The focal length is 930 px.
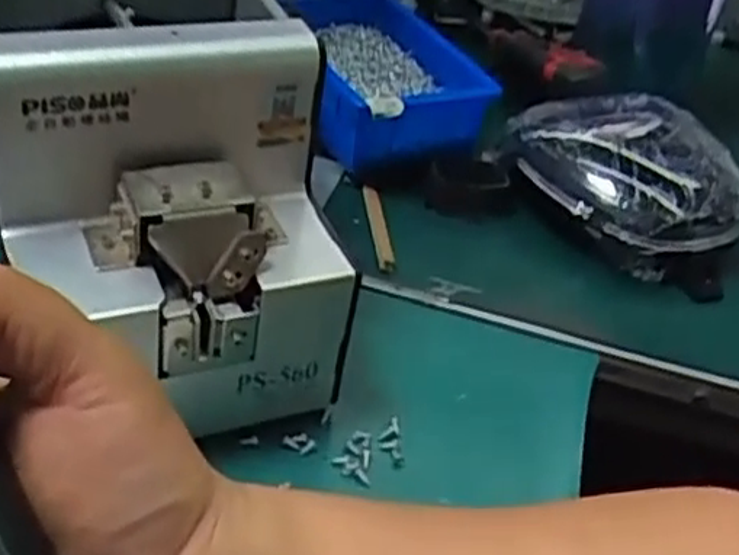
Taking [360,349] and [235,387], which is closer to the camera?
[235,387]

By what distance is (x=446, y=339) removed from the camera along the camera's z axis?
1.562 feet

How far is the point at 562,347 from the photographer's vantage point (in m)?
0.465

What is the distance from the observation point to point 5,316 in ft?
0.660

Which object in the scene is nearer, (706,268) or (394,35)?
(706,268)

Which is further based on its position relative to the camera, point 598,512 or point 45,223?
point 45,223

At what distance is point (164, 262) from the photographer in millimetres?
323

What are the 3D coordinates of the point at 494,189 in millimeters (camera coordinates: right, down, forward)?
(71, -50, 527)

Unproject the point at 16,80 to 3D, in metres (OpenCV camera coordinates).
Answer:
(-0.118, -0.066, 0.307)

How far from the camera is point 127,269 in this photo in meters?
0.331

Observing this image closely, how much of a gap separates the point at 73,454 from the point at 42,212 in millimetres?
150

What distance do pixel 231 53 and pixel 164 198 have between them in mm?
61

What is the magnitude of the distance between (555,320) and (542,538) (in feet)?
0.707

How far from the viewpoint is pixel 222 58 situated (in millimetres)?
340

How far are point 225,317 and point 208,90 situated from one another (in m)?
0.084

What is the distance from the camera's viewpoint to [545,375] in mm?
478

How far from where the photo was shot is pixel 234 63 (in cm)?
34.2

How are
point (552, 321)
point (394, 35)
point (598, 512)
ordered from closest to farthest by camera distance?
1. point (598, 512)
2. point (552, 321)
3. point (394, 35)

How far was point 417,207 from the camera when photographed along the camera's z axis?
527mm

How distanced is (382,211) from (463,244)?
1.99 inches

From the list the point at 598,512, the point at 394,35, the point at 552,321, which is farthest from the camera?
the point at 394,35

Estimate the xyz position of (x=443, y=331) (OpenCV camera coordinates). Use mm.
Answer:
(38, 28, 475)

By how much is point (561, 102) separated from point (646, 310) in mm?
141
